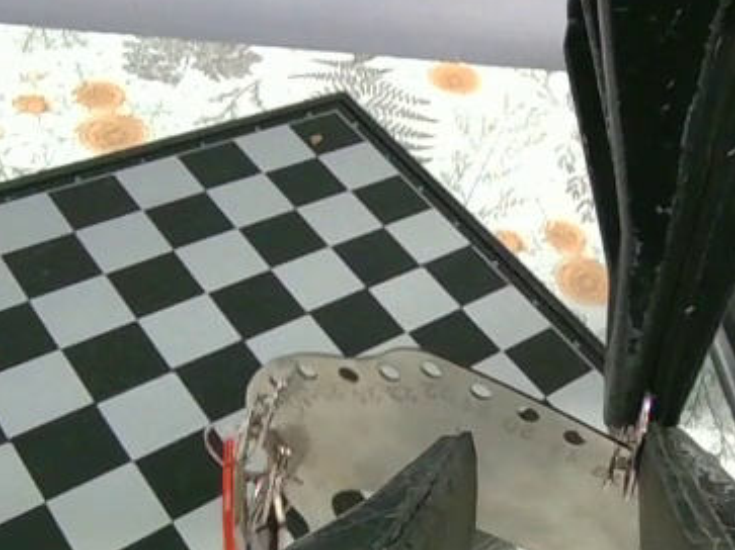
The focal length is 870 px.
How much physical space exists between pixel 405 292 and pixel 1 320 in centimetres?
19.0

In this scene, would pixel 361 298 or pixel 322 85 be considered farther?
pixel 322 85

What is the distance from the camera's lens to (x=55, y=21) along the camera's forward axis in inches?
26.91

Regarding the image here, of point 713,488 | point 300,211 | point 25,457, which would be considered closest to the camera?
point 713,488

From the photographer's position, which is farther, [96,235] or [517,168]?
[517,168]

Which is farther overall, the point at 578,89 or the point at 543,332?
the point at 543,332

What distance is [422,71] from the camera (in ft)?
2.189

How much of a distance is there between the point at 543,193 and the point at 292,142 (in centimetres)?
16.3

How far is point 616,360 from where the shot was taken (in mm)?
137

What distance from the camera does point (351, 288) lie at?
47.7 centimetres

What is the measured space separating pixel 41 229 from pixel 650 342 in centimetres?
41.7

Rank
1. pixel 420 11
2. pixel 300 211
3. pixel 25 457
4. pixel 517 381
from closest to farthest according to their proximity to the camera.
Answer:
pixel 25 457 → pixel 517 381 → pixel 300 211 → pixel 420 11

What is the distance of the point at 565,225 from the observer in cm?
55.7

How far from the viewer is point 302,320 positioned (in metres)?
0.459

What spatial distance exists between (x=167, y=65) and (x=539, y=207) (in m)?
0.270

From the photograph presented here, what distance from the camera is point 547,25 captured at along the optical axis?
27.37 inches

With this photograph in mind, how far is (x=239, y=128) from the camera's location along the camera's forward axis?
56.8 cm

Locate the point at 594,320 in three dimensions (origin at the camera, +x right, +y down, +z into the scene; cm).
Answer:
(13.3, 2.6, 50.0)

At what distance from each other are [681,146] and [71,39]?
23.79 inches

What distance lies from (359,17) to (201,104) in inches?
5.89

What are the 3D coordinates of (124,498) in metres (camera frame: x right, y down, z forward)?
(-0.098, 0.093, 0.384)

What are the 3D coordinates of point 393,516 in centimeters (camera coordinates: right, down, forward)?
(0.3, 2.8, 10.0)

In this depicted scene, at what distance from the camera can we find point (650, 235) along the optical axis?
122mm
